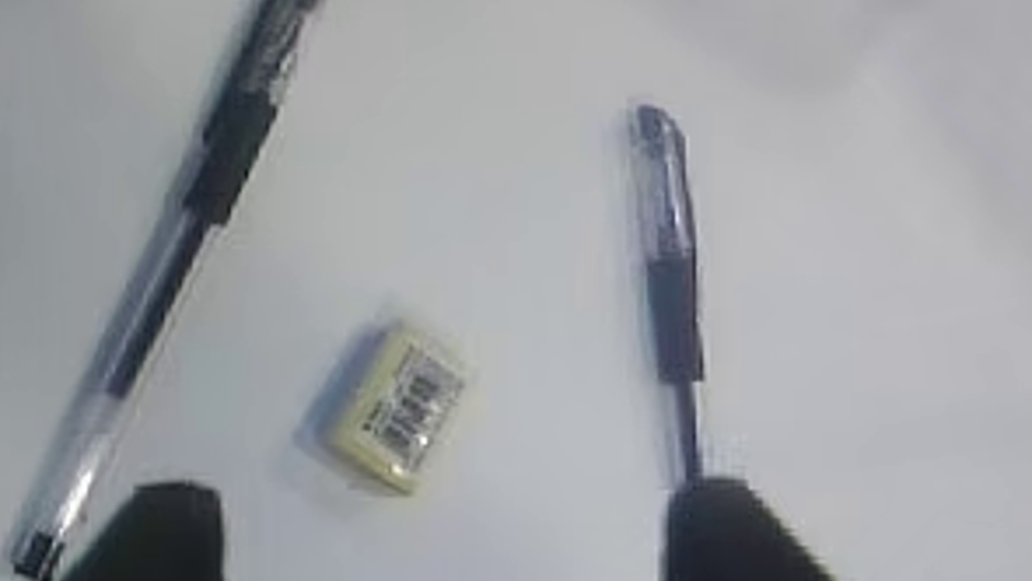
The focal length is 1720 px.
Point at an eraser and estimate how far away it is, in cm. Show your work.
Location: (397, 407)
Opposite edges: (356, 472), (425, 335)
Size in pixels = sqrt((425 - 356)**2 + (472 - 335)**2) = 153 px
Actual size ~ 3.4 cm
Depth = focal length * actual size / size in pixels = 1720 * 3.4 / 153 = 38.2 cm
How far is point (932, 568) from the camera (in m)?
0.43
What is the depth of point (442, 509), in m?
0.38
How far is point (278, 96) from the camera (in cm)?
38.3
